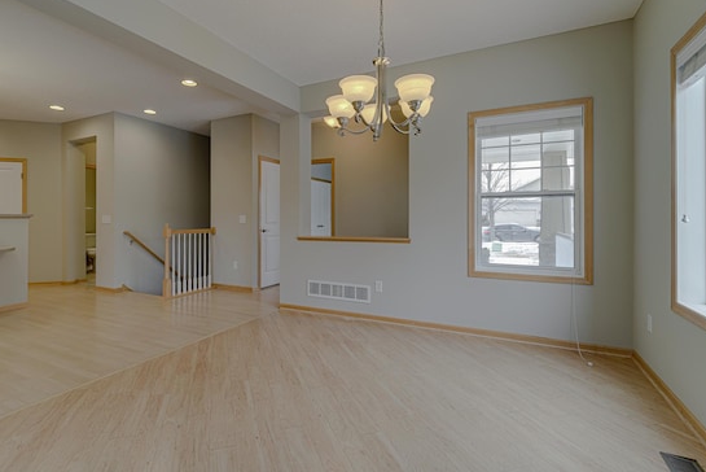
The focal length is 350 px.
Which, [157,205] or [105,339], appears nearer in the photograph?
[105,339]

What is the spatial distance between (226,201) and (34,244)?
344cm

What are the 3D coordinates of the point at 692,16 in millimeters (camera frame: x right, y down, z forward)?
(1885, -1231, 2039)

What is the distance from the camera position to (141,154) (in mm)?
5657

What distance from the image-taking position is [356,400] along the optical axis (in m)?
2.31

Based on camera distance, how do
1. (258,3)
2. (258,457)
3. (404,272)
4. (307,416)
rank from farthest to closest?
(404,272) → (258,3) → (307,416) → (258,457)

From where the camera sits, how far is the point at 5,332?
3395 mm

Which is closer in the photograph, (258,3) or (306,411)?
(306,411)

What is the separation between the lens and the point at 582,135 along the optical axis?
10.4 feet

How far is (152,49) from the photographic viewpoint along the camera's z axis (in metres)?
2.56

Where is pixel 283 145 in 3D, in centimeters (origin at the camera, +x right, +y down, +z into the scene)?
(-91, -117, 444)

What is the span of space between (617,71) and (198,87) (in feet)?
14.1

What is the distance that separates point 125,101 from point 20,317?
303 centimetres

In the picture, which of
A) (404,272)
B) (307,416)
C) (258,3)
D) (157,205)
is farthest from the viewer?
(157,205)

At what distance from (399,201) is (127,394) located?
432 centimetres

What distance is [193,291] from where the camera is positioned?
5.40 metres

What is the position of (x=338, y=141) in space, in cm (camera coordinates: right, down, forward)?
(-26, -162, 599)

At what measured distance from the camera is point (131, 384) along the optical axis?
2.42 meters

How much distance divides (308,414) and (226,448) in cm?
50

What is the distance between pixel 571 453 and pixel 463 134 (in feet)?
8.78

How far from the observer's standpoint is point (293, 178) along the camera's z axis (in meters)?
4.36

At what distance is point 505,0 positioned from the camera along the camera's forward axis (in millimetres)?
2660

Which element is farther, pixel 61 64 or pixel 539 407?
pixel 61 64
